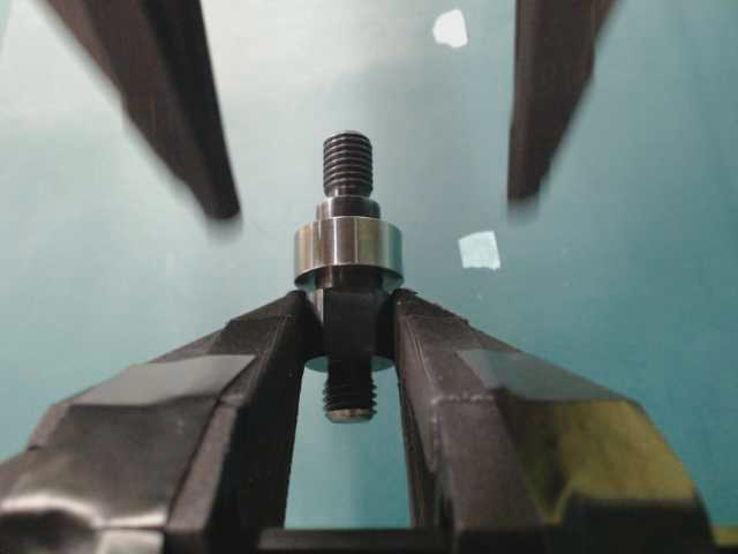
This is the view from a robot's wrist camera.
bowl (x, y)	no bowl visible
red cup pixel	no red cup visible
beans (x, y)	no beans in this image
